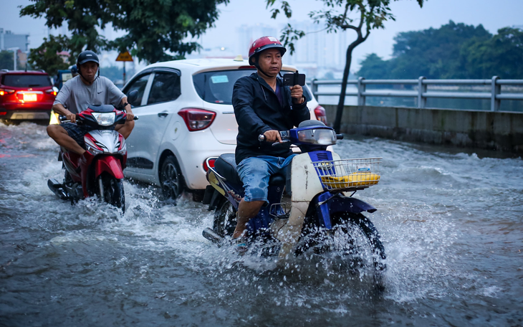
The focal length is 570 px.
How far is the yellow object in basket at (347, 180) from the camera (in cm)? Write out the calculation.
Edges: (322, 182), (379, 178)
Physical size ≈ 34.2 cm
Size in pixels = √((379 - 322)² + (182 - 178)²) = 57 px
Distance = focal length × physical size / size in pixels = 570 × 34.2 / 57 = 342.0 cm
